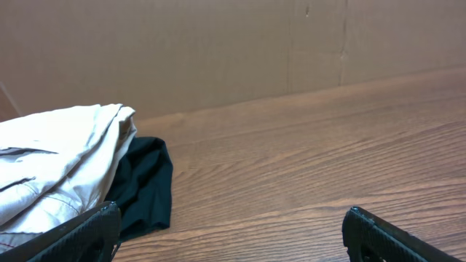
Horizontally, the black garment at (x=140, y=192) is offset from the gripper to the left.
The approach-axis offset between the TCP and the black garment is 19.1 cm.
